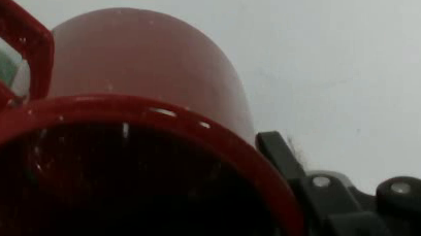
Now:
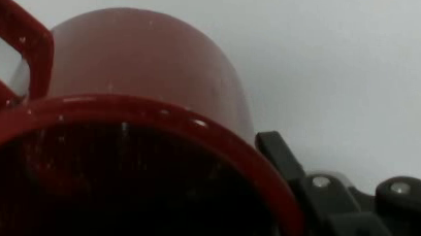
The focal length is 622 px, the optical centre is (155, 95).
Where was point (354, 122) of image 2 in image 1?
[329, 17]
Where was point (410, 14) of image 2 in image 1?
out of view
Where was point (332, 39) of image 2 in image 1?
out of view
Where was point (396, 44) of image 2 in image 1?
out of view
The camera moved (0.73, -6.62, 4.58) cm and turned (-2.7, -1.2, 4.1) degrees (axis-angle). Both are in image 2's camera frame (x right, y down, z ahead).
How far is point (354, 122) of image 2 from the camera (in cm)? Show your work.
In image 1: (329, 17)
Lens distortion: small
Without the rotation = (329, 17) rotated by (2.7, 1.2, -4.1) degrees = (337, -26)
Parallax in y = -26 − 122 = -148 px
Pixels from centre = -26 − 95 = -121 px
Depth = (focal length × move down − pixels from centre × move ahead) ÷ parallax = (622 × (-6.62) − (-121) × 4.58) ÷ (-148) = (-4117.64 − (-554.18)) ÷ (-148) = -3563.46 ÷ (-148) = 24.1 cm
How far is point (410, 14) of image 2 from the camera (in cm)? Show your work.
In image 1: out of view, so can't triangulate
Estimated depth ≈ 23.2 cm
